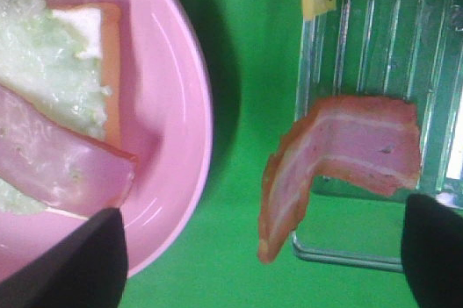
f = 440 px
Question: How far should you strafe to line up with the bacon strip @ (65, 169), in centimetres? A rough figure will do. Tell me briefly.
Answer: Just about 9 cm to the left.

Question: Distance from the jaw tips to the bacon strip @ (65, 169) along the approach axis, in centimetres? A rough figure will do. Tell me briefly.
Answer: Approximately 9 cm.

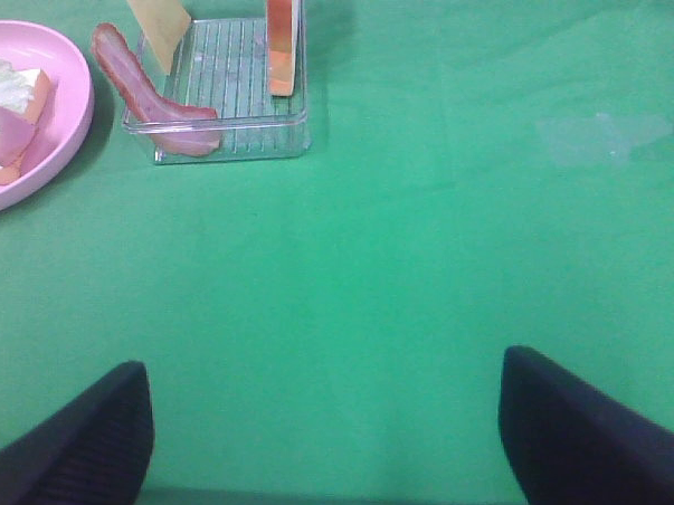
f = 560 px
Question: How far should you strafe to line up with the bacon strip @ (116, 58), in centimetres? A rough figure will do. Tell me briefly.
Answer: Just about 13 cm to the left.

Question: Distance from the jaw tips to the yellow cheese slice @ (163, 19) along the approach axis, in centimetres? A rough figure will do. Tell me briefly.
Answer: Approximately 41 cm.

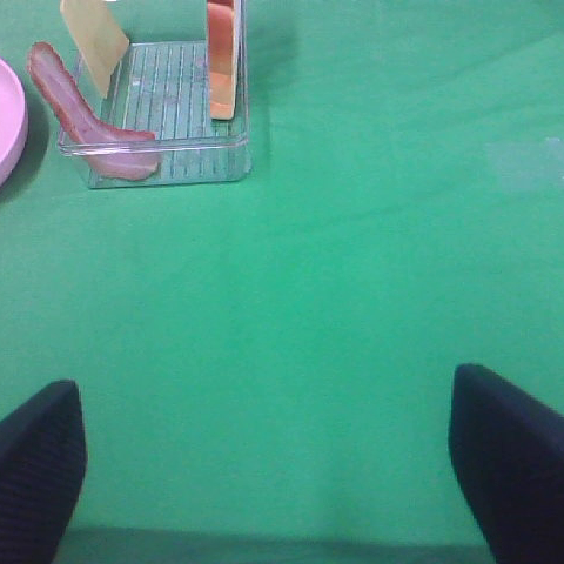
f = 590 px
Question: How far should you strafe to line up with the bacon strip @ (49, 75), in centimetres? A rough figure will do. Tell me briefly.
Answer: Just about 13 cm to the left.

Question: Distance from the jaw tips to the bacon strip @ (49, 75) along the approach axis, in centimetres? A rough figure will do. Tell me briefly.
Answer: Approximately 31 cm.

